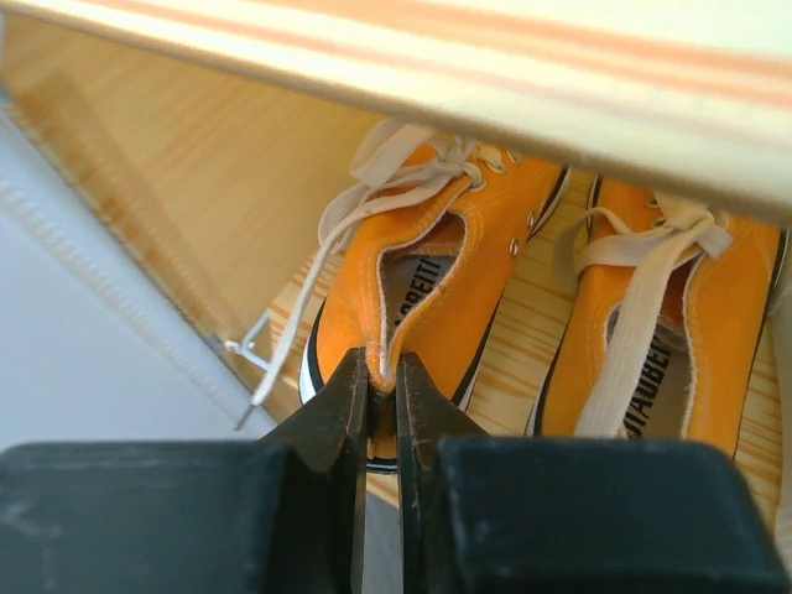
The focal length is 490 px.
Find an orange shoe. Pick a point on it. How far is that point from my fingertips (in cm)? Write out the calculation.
Where the fingertips would meet: pixel (382, 361), depth ≈ 14.9 cm
Orange shoe: pixel (663, 284), depth ≈ 12.9 cm
Forward = object depth − fingertip depth = 12.9 − 14.9 = -2.0 cm
Right of the fingertips ≈ 7.5 cm
Down from the fingertips ≈ -2.3 cm
Total distance = √(forward² + right² + down²) = √((-2.0)² + 7.5² + (-2.3)²) = 8.1 cm
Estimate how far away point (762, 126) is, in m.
0.039
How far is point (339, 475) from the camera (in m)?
0.061
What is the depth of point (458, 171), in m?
0.165
